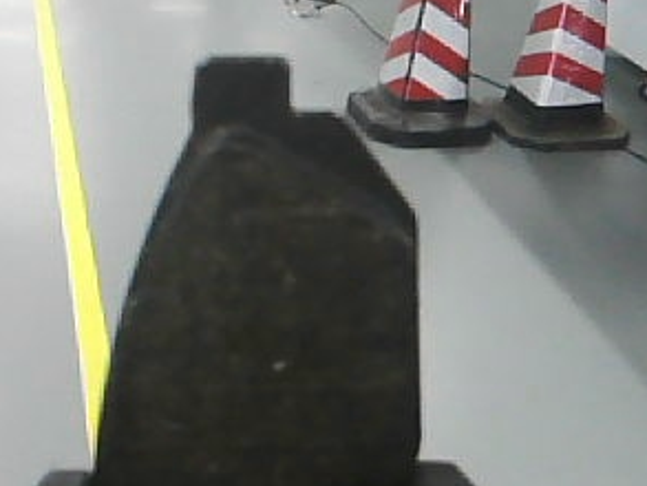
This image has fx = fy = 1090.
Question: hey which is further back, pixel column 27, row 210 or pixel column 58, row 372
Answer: pixel column 27, row 210

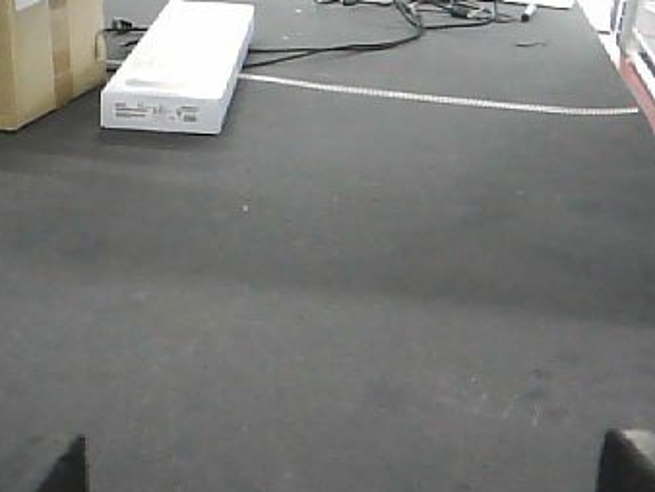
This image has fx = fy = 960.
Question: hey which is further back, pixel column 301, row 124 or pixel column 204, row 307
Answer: pixel column 301, row 124

